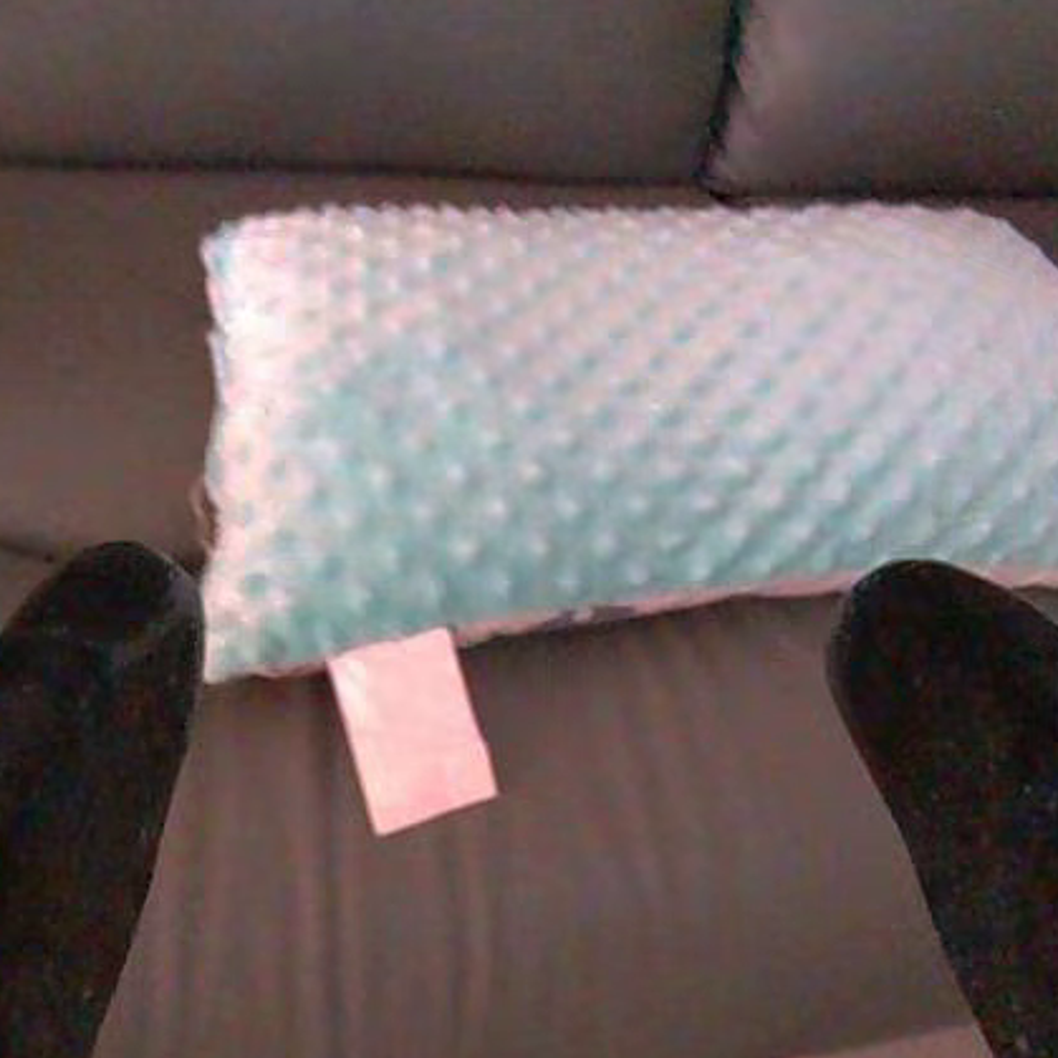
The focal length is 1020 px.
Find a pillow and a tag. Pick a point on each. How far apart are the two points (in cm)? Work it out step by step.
Pillow: pixel (501, 420), depth ≈ 38.9 cm
Tag: pixel (415, 741), depth ≈ 37.7 cm
Gap in the image plane ≈ 12.4 cm
Depth gap = 38.9 − 37.7 = 1.2 cm
Total distance = √(gap in the image plane² + depth gap²) = √(12.4² + 1.2²) = 12.5 cm
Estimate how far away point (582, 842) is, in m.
0.38
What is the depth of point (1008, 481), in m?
0.42
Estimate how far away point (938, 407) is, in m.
0.42
